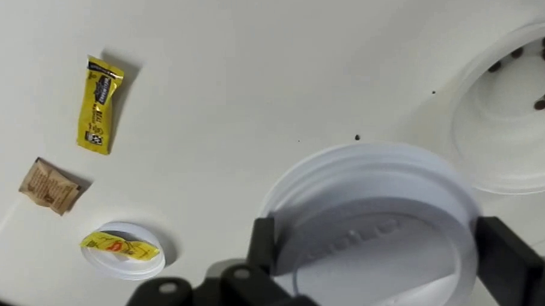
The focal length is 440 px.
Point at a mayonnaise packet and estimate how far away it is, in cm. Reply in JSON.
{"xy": [104, 75], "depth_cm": 35.3}
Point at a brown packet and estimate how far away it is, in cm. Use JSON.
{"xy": [48, 188], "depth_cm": 44.2}
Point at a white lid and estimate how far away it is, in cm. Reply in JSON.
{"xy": [372, 207], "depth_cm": 14.6}
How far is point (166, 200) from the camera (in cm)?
46.7
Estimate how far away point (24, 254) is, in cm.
53.7
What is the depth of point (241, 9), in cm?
32.1
